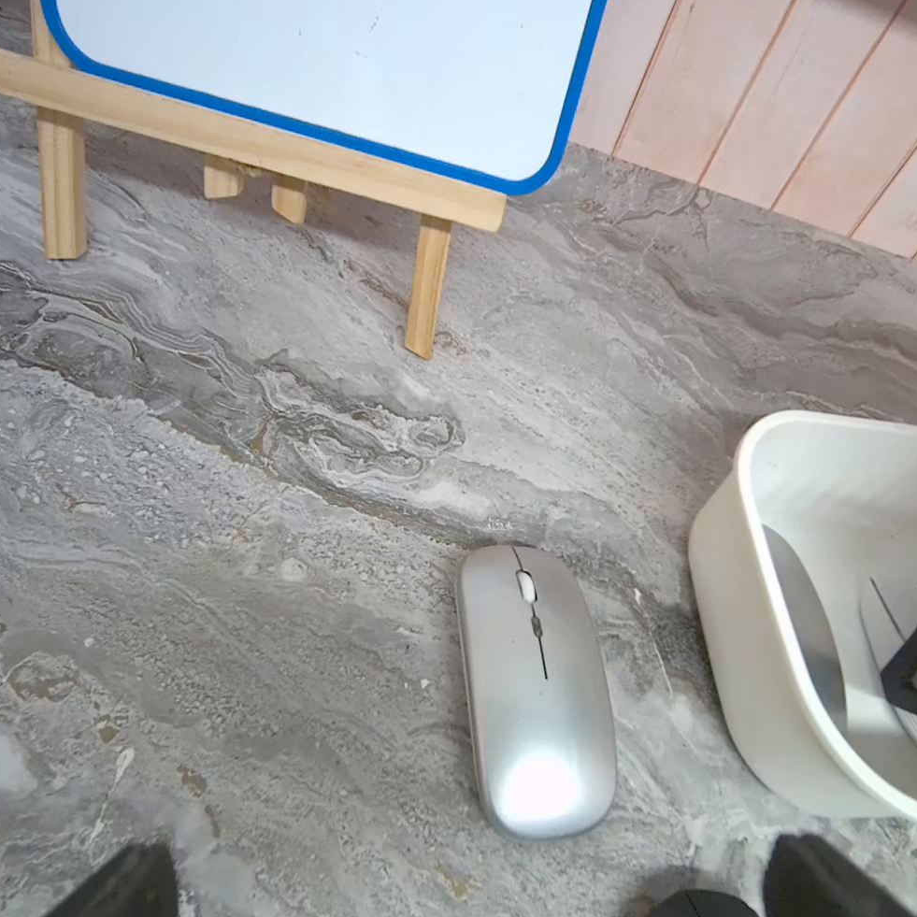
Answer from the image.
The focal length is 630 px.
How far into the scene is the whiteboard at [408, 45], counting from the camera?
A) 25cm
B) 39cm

A) 25cm

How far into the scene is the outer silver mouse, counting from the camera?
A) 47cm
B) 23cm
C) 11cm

B) 23cm

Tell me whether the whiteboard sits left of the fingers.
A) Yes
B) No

A) Yes

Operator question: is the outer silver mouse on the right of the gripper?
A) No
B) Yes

B) Yes

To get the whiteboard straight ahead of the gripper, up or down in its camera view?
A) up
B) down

A) up

